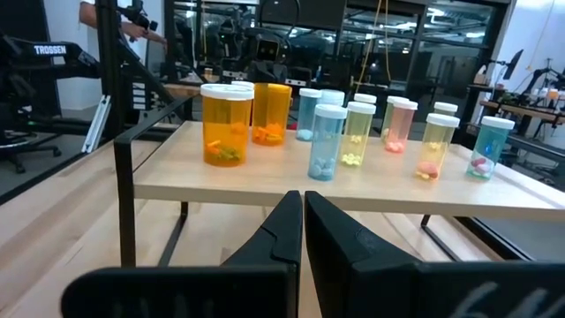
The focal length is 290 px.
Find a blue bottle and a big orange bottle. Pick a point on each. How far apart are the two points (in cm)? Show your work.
Blue bottle: at (326, 140), depth ≈ 23.9 cm
Big orange bottle: at (226, 124), depth ≈ 24.5 cm
Offset across the image ≈ 8.5 cm
Depth offset = 24.5 - 23.9 = 0.6 cm
Total distance = sqrt(offset across the image^2 + depth offset^2) = sqrt(8.5^2 + 0.6^2) = 8.5 cm
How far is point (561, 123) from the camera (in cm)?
256.1
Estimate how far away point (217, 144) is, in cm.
25.0
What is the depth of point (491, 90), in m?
3.524
